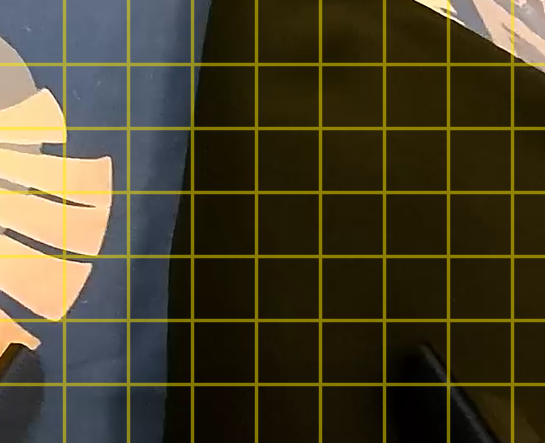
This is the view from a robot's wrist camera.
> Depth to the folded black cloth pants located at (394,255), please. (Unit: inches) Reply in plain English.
Roughly 5.2 in from the viewpoint.
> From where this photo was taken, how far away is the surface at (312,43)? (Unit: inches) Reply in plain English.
It's about 6.2 in away.
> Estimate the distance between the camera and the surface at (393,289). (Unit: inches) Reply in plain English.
Estimated at 4.9 in.
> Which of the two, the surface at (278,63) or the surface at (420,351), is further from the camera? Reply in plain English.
The surface at (278,63) is farther.
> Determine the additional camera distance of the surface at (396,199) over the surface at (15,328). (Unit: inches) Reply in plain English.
Roughly 1.2 in farther from the camera.
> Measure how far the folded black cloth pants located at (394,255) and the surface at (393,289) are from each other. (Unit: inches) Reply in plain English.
About 0.4 in apart.
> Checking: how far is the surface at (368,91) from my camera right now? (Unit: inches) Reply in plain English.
That's 6.2 in.
